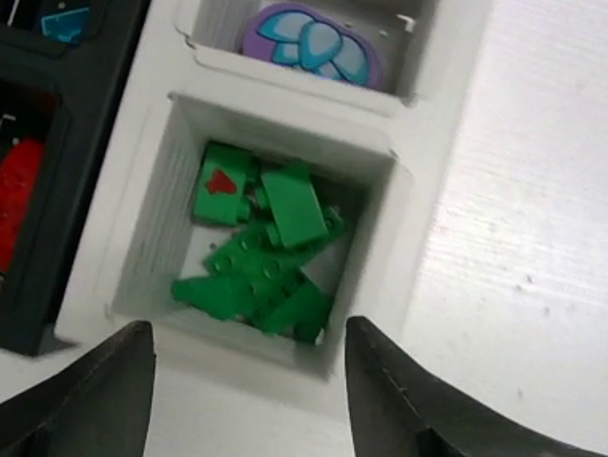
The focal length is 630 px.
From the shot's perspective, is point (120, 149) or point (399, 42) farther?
point (399, 42)

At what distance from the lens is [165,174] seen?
0.717 feet

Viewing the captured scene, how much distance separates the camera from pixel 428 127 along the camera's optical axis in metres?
0.20

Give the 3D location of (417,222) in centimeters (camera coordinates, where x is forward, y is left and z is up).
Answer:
(20.2, -3.6, 0.2)

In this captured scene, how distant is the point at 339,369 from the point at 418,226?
0.170 ft

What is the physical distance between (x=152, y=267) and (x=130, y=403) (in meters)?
0.13

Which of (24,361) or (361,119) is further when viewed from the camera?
(24,361)

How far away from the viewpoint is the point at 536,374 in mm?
326

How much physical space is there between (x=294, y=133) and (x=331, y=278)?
0.11 metres

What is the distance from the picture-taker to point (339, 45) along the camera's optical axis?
27.9cm

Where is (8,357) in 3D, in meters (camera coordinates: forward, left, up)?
(0.326, 0.158, -0.069)

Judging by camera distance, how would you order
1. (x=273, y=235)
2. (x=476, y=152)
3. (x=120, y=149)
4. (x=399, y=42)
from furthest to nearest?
(x=476, y=152) → (x=399, y=42) → (x=273, y=235) → (x=120, y=149)

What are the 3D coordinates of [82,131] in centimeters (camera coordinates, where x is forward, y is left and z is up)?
(20.3, 7.2, 3.1)

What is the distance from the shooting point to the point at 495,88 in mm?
337

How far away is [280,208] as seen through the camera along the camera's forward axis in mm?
260

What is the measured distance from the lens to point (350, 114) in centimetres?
20.3

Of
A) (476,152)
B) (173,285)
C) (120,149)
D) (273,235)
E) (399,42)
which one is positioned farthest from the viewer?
(476,152)

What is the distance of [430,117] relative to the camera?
0.20 metres

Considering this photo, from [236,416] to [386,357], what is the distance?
228mm

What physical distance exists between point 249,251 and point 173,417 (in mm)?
103

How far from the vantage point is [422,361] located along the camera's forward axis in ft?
1.07

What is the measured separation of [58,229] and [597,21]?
0.29 m

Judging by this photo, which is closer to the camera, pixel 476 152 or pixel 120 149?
pixel 120 149
